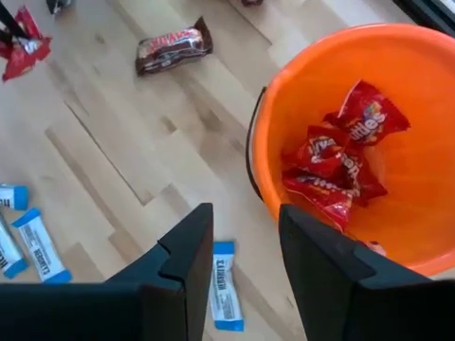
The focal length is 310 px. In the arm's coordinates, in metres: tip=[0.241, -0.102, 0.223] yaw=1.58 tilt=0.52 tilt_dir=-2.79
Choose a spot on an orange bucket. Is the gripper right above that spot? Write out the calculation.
Orange bucket: at (448, 165)
Where the gripper would land: (275, 211)
Error right in the picture: about 0.136 m
Error up in the picture: about 0.037 m
Picture right, in the arm's axes = (cos(yaw), sin(yaw)) = (cos(1.58), sin(1.58)) = (-0.009, 1.000)
Picture up, in the arm's axes = (-sin(yaw), cos(yaw)) = (-1.000, -0.009)
Move = error right * picture right + error up * picture up = 0.136 * (-0.009, 1.000) + 0.037 * (-1.000, -0.009) = (-0.038, 0.136) m
New position = tip + move = (0.241, -0.102) + (-0.038, 0.136) = (0.203, 0.034) m
Length of the move = sqrt((-0.038)^2 + 0.136^2) = 0.141 m
Lined up (within 0.02 m)? 0.141 >= 0.02, so no
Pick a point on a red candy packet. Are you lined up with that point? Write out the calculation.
Red candy packet: at (27, 51)
Where the gripper would land: (275, 211)
Error right in the picture: about -0.224 m
Error up in the picture: about 0.150 m
Picture right, in the arm's axes = (cos(yaw), sin(yaw)) = (cos(1.58), sin(1.58)) = (-0.009, 1.000)
Picture up, in the arm's axes = (-sin(yaw), cos(yaw)) = (-1.000, -0.009)
Move = error right * picture right + error up * picture up = -0.224 * (-0.009, 1.000) + 0.150 * (-1.000, -0.009) = (-0.148, -0.225) m
New position = tip + move = (0.241, -0.102) + (-0.148, -0.225) = (0.093, -0.327) m
Length of the move = sqrt((-0.148)^2 + (-0.225)^2) = 0.269 m
Lined up (within 0.02 m)? 0.269 >= 0.02, so no
